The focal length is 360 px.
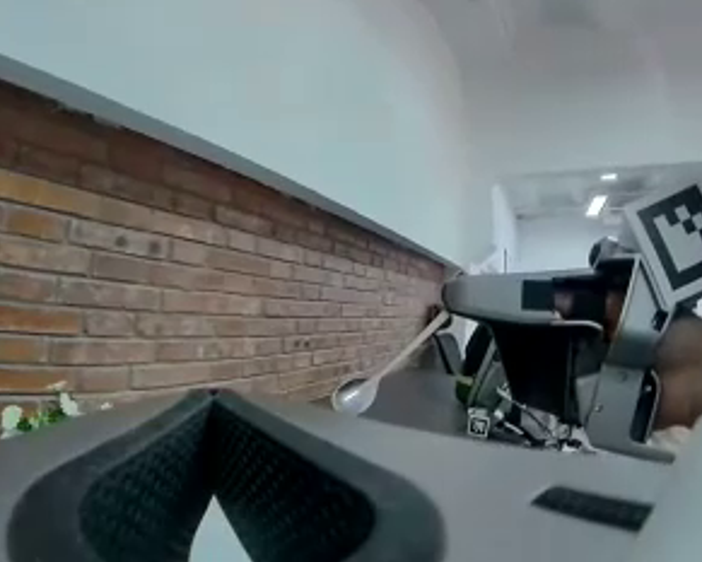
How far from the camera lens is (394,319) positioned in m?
1.954

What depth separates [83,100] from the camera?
16.87 inches

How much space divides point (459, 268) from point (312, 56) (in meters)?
2.090

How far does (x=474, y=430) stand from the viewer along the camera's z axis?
1.211 meters

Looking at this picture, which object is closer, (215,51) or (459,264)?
(215,51)

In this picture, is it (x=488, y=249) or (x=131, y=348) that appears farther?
(x=488, y=249)

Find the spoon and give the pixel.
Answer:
(360, 387)

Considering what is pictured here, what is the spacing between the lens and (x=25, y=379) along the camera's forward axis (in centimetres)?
46.8

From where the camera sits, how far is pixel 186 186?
748 mm

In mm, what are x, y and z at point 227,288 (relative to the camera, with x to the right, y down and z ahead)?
(-306, 24, 900)

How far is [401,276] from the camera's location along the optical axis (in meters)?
2.000

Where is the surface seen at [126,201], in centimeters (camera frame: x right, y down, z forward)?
(-43.7, -15.3, 61.5)

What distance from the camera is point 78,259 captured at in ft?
1.765

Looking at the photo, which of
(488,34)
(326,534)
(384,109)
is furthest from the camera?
(488,34)

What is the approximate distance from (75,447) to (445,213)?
7.511 feet

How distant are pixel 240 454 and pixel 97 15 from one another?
0.656 meters

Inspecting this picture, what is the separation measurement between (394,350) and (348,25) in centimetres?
152.4

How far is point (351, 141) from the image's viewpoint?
3.793ft
